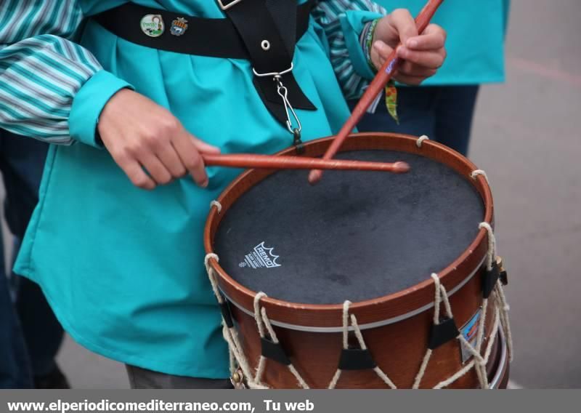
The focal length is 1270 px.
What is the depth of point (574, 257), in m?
2.865
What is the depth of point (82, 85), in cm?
155.9
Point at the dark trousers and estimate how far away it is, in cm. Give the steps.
Location: (428, 115)
Endpoints: (351, 107), (473, 113)
Size in the image = √((473 − 351)² + (113 − 107)²) = 122 px
Actual size ≈ 23.7 cm
Distance = focal length × actual size / size in the image = 1270 × 23.7 / 122 = 246.7 cm
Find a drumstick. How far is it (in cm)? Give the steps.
Location: (299, 162)
Endpoints: (203, 159), (408, 168)
Size in the image = √((408 − 203)² + (168 − 159)²) = 205 px
Actual size ≈ 24.9 cm
Distance = focal length × actual size / size in the image = 1270 × 24.9 / 205 = 154.3 cm
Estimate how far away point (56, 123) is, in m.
1.574
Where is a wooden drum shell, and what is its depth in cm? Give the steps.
Location: (370, 314)
Endpoints: (232, 314), (481, 288)
Size in the image = √((481 − 232)² + (314 − 288)²) = 250 px
Actual size ≈ 30.2 cm
Distance = focal length × actual size / size in the image = 1270 × 30.2 / 250 = 153.4 cm
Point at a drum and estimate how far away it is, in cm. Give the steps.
Location: (361, 273)
Endpoints: (206, 264), (505, 281)
Size in the image = √((505 − 206)² + (281 − 264)²) = 299 px
Actual size ≈ 37.0 cm
Distance = focal length × actual size / size in the image = 1270 × 37.0 / 299 = 157.2 cm
